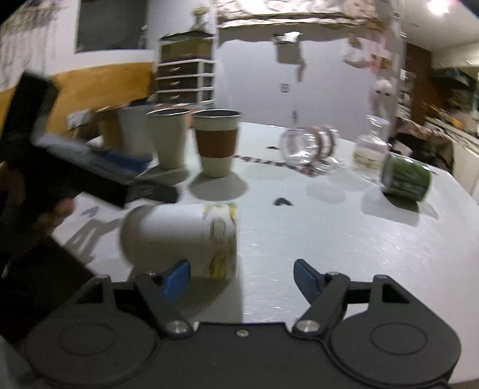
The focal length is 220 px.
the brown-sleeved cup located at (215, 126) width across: 64 millimetres.
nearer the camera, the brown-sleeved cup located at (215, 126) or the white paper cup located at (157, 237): The white paper cup.
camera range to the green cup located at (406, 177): 304 millimetres.
